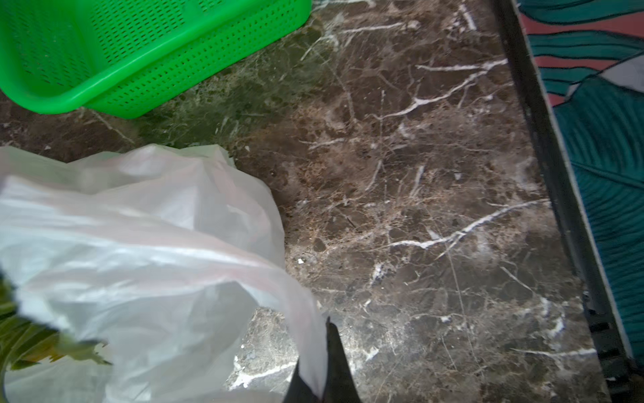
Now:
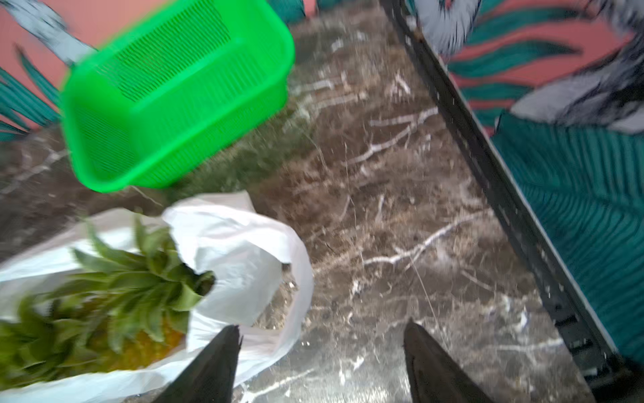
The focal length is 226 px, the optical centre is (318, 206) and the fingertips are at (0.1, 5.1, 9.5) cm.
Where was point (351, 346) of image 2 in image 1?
[365, 336]
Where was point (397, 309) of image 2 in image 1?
[422, 301]
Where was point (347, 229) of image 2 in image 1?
[374, 203]
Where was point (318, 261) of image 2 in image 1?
[335, 237]
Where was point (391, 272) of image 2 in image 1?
[421, 259]
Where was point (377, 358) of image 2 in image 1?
[393, 351]
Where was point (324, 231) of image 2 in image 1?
[345, 201]
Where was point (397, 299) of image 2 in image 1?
[424, 290]
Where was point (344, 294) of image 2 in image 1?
[363, 278]
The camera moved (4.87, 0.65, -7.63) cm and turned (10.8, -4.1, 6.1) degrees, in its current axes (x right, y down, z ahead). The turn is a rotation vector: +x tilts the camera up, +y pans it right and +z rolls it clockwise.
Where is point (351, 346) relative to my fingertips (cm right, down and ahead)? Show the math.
Same point in image 1: (365, 336)
Lens distortion: small
Without the rotation = (365, 336) rotated by (-10.8, 4.1, -6.1) degrees = (409, 396)
Parallax in x = 409 - 351 = 58 px
Pixels from centre = 409 - 318 = 91 px
Depth = (focal length × move right - pixels from centre × move ahead) / parallax = (226 × 4.87 - 91 × (-7.63)) / 58 = (1100.62 - (-694.33)) / 58 = 1794.95 / 58 = 30.9 cm
Right of the camera ≈ 4.5 cm
Down from the camera ≈ 17.8 cm
Offset = (right, down, depth) - fingertips = (4.5, 17.8, 30.9) - (0.1, 5.1, 9.5) = (4.4, 12.7, 21.4) cm
Would the fingertips close on that exact spot? no
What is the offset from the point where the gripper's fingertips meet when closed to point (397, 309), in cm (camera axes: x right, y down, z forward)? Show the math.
Same point in image 1: (422, 301)
Lens distortion: small
Without the rotation = (422, 301) rotated by (-10.8, 4.1, -6.1) degrees = (468, 347)
Parallax in x = 468 - 397 = 71 px
Pixels from centre = 468 - 318 = 150 px
Depth = (focal length × move right - pixels from centre × move ahead) / parallax = (226 × 4.87 - 150 × (-7.63)) / 71 = (1100.62 - (-1144.5)) / 71 = 2245.12 / 71 = 31.6 cm
Right of the camera ≈ 11.0 cm
Down from the camera ≈ 13.4 cm
Offset = (right, down, depth) - fingertips = (11.0, 13.4, 31.6) - (0.1, 5.1, 9.5) = (10.9, 8.3, 22.1) cm
Would the fingertips close on that exact spot? no
